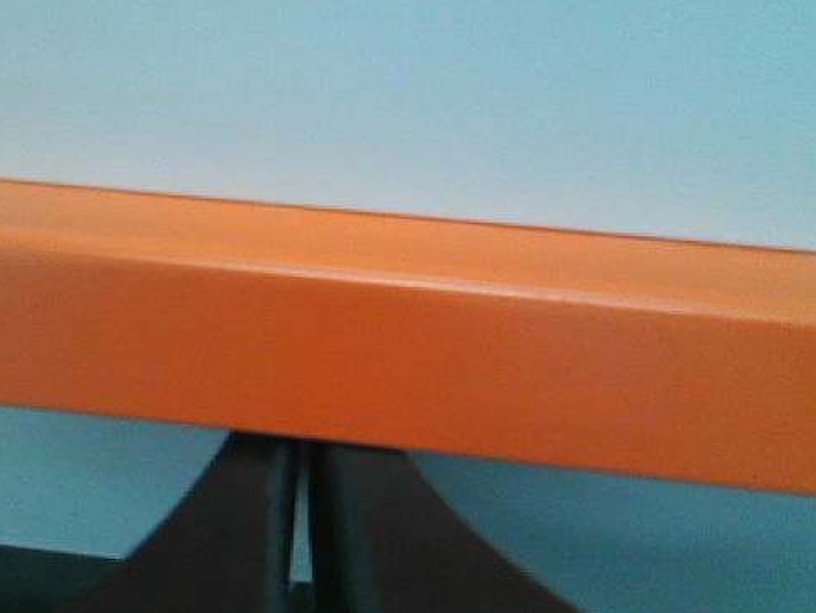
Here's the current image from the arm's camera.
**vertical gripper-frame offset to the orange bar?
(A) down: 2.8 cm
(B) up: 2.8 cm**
(B) up: 2.8 cm

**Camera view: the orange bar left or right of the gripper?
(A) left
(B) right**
(B) right

